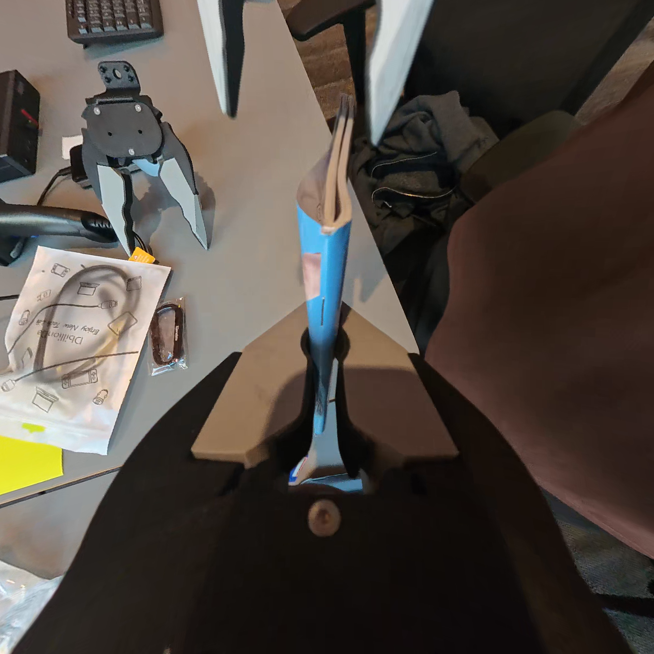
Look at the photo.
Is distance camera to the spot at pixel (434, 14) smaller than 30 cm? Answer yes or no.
No.
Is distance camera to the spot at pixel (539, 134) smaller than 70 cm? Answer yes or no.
Yes.
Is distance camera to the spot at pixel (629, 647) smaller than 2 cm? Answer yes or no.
No.
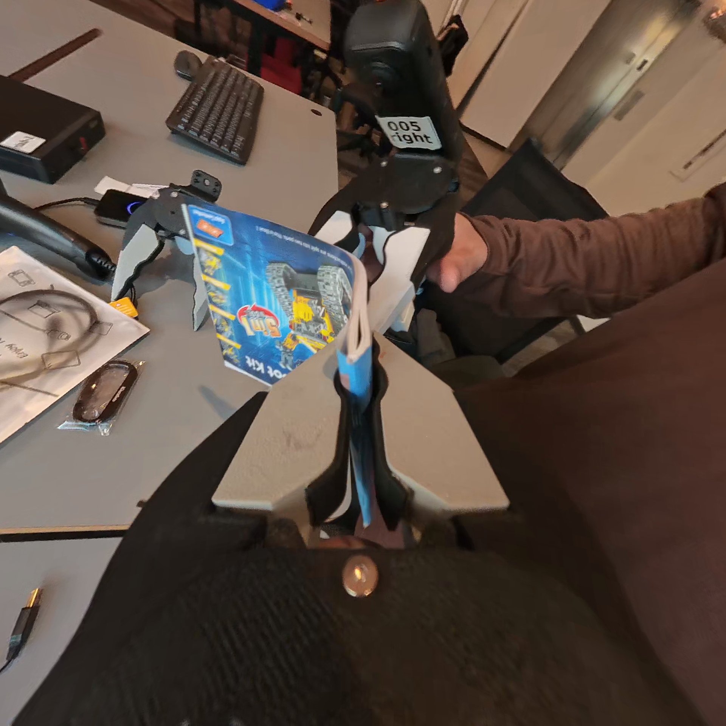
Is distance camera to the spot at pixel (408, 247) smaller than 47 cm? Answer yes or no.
Yes.
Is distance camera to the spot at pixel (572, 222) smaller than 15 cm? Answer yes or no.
No.
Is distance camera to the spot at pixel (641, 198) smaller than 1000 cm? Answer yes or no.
Yes.
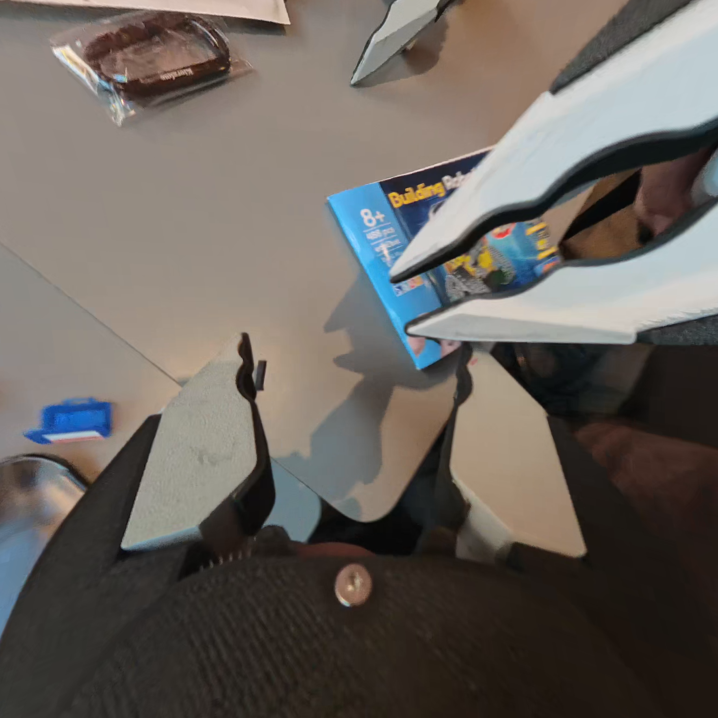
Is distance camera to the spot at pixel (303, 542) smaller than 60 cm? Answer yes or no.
Yes.
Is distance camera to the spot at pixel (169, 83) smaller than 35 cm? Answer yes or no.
Yes.
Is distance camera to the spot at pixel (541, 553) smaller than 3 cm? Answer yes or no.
No.
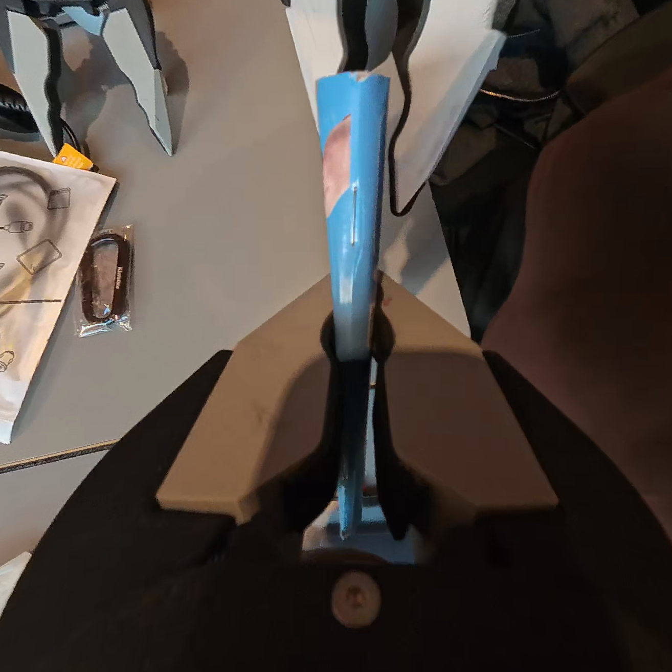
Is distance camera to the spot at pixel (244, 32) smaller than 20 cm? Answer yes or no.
No.
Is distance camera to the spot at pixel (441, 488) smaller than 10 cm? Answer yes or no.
Yes.
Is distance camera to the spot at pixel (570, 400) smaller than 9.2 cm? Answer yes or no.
No.
